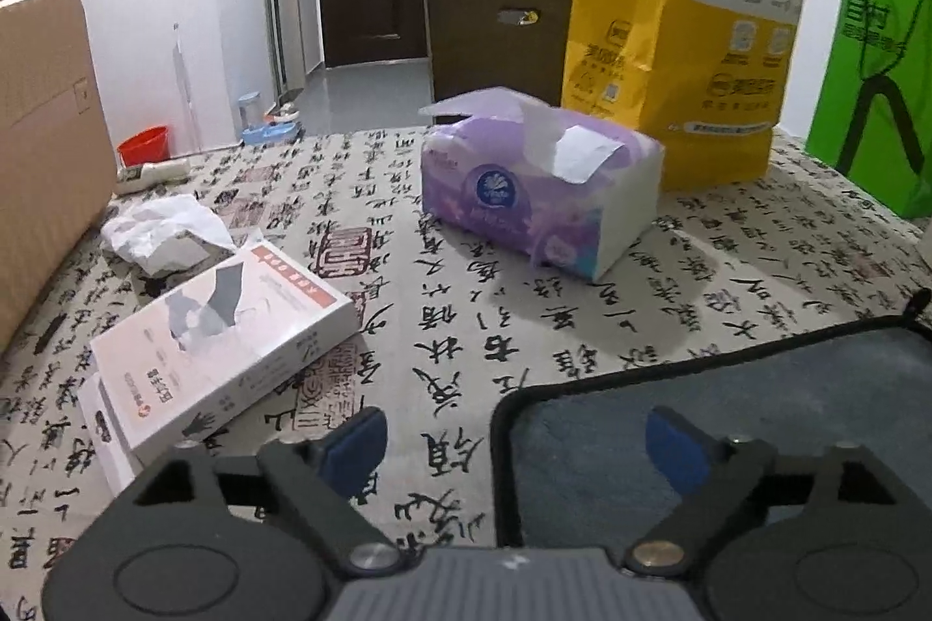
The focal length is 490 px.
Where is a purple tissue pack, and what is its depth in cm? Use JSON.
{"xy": [539, 193], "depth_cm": 25.4}
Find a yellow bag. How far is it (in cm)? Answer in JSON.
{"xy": [690, 24], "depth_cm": 27.0}
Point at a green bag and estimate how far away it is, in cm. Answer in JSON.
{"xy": [898, 82], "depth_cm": 34.9}
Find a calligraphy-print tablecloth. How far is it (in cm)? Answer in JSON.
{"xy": [495, 277], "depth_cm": 27.6}
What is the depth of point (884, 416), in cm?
18.1
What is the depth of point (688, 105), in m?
0.309
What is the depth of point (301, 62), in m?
3.237
